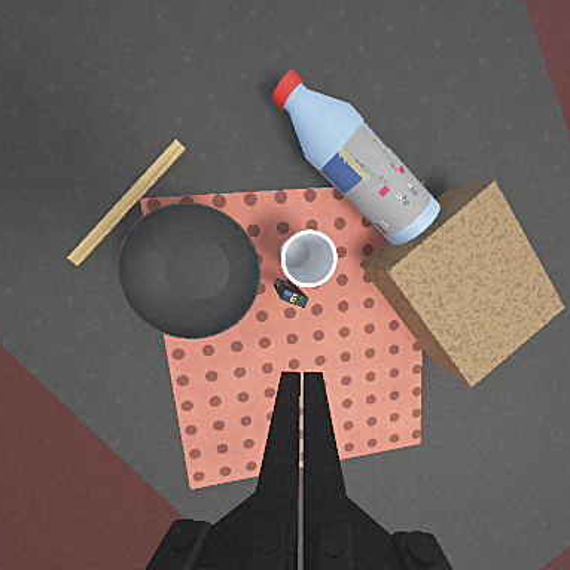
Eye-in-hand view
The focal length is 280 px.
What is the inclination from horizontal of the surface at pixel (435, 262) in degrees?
approximately 0°

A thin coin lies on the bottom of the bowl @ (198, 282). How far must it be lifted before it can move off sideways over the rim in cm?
approximately 3.7 centimetres

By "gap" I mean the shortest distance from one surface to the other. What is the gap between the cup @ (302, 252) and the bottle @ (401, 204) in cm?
approximately 5.6 centimetres

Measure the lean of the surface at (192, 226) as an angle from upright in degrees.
approximately 59°

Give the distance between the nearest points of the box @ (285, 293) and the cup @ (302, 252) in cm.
approximately 0.9 centimetres

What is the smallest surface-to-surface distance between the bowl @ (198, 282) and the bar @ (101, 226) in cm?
approximately 3.4 centimetres

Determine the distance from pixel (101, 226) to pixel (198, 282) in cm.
approximately 11.1 centimetres

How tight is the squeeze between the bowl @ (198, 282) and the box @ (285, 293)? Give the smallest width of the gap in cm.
approximately 1.9 centimetres

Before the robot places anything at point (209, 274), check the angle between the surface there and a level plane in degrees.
approximately 0°

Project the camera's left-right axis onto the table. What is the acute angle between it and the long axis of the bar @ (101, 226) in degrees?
approximately 46°

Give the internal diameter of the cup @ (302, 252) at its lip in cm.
approximately 4.6 centimetres

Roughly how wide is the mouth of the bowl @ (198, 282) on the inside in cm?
approximately 13.3 centimetres

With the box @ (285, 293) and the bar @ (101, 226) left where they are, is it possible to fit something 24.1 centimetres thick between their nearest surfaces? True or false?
false

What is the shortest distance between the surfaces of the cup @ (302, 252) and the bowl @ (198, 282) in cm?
approximately 2.1 centimetres

